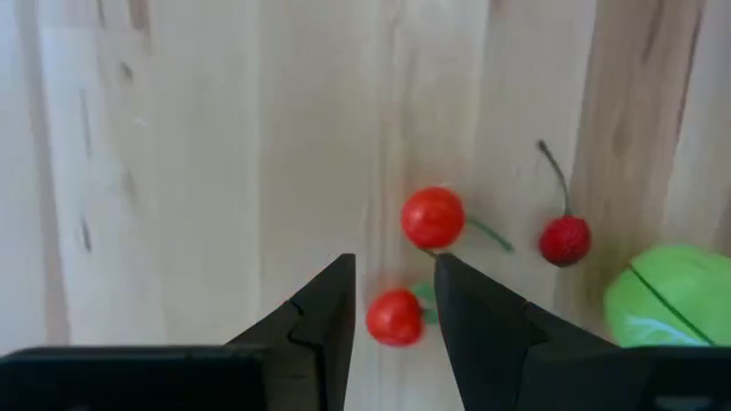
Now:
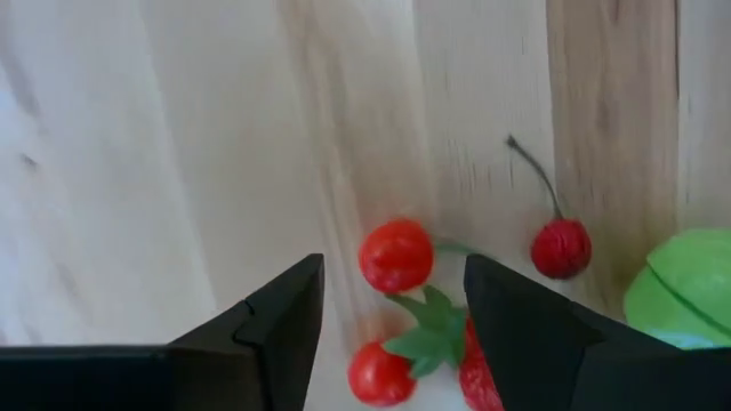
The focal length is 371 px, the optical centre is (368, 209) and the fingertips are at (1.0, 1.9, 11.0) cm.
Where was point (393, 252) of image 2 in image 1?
[430, 212]
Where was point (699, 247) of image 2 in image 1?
[675, 255]
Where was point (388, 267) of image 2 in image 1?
[425, 224]
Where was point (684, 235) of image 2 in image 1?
[663, 246]
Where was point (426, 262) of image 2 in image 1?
[457, 225]
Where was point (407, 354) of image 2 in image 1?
[422, 303]
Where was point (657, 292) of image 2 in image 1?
[636, 286]
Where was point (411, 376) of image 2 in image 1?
[424, 321]
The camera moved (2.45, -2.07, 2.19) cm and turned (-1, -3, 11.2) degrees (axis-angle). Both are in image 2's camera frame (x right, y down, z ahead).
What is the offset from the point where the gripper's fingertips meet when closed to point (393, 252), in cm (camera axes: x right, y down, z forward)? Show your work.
Match in image 1: (430, 212)
Lens distortion: small
Without the rotation = (430, 212) rotated by (1, 3, -11.2) degrees = (449, 191)
Parallax in y = 191 - 252 = -61 px
Pixels from centre = 191 - 209 = -18 px
Depth = (focal length * move down - pixels from centre * move ahead) / parallax = (371 * (-2.07) - (-18) * 2.19) / (-61) = (-767.97 - (-39.42)) / (-61) = -728.55 / (-61) = 11.9 cm
Right of the camera = (x - centre x) * depth / focal length = (393 - 368) * 11.9 / 371 = 0.8 cm
Down from the camera = (y - centre y) * depth / focal length = (252 - 209) * 11.9 / 371 = 1.4 cm
From the fingertips = (right, down, depth) - fingertips = (0.8, 1.4, 11.9) - (1.0, 1.9, 11.0) = (-0.2, -0.5, 0.9) cm
Between the fingers? maybe
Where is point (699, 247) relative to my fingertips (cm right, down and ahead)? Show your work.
Match in image 1: (675, 255)
Lens distortion: small
Without the rotation = (675, 255) rotated by (1, 3, -11.2) degrees = (712, 185)
Parallax in y = 185 - 247 = -62 px
Pixels from centre = 185 - 209 = -24 px
Depth = (focal length * move down - pixels from centre * move ahead) / parallax = (371 * (-2.07) - (-24) * 2.19) / (-62) = (-767.97 - (-52.56)) / (-62) = -715.41 / (-62) = 11.5 cm
Right of the camera = (x - centre x) * depth / focal length = (699 - 368) * 11.5 / 371 = 10.3 cm
Down from the camera = (y - centre y) * depth / focal length = (247 - 209) * 11.5 / 371 = 1.2 cm
From the fingertips = (right, down, depth) - fingertips = (10.3, 1.2, 11.5) - (1.0, 1.9, 11.0) = (9.3, -0.7, 0.5) cm
Between the fingers? no
